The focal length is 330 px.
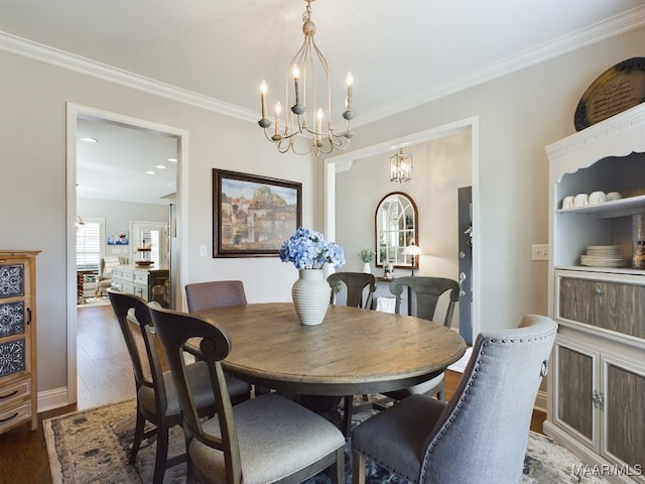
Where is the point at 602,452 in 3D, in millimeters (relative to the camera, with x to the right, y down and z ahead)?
(1426, 1072, 1694)

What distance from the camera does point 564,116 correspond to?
2.33 metres

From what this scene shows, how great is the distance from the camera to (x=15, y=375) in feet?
6.77

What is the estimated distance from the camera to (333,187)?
418 cm

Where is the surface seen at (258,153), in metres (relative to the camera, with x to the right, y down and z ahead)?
(-0.71, -0.98, 3.70)

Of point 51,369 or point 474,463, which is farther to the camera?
point 51,369

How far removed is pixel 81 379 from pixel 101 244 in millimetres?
6910

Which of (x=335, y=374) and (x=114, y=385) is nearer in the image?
(x=335, y=374)

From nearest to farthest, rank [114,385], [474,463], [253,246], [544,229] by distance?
[474,463]
[544,229]
[114,385]
[253,246]

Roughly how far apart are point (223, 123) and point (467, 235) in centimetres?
321

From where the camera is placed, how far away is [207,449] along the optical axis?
114 cm

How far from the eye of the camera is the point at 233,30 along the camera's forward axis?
218 cm

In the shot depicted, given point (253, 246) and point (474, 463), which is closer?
point (474, 463)

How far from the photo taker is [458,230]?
14.6 feet

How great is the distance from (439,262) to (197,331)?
169 inches

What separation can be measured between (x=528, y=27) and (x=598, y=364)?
2095mm

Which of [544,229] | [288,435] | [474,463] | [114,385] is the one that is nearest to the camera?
[474,463]

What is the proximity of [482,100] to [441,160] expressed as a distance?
1.99m

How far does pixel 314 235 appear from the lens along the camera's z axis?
5.96 ft

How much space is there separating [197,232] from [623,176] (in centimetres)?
332

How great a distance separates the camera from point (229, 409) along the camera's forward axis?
102 cm

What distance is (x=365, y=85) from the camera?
295cm

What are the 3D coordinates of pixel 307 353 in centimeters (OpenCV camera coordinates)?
(-6, 43, 129)
